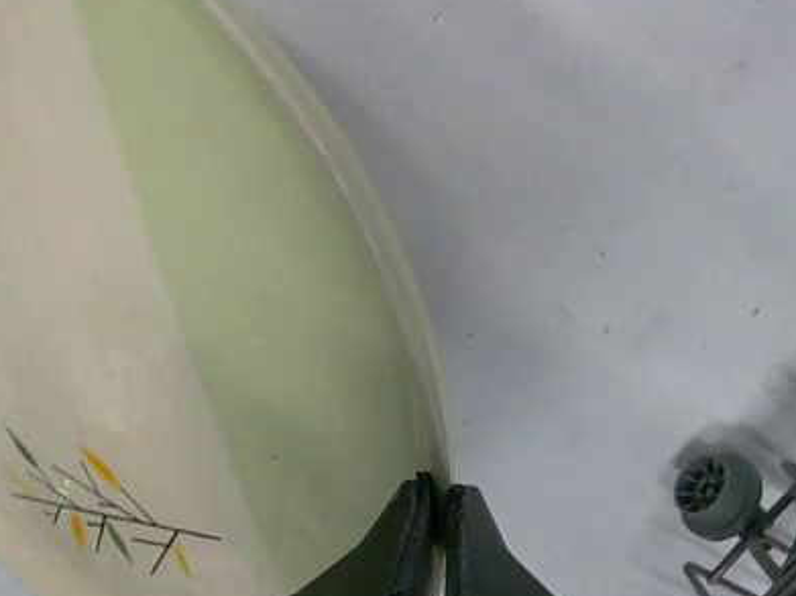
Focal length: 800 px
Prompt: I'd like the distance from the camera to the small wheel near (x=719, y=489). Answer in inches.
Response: 12.1

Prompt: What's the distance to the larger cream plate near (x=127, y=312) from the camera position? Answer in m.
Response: 0.185

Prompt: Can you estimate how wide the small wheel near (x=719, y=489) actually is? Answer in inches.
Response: 1.3

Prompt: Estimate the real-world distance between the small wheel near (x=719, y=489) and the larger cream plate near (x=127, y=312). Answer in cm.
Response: 22.0

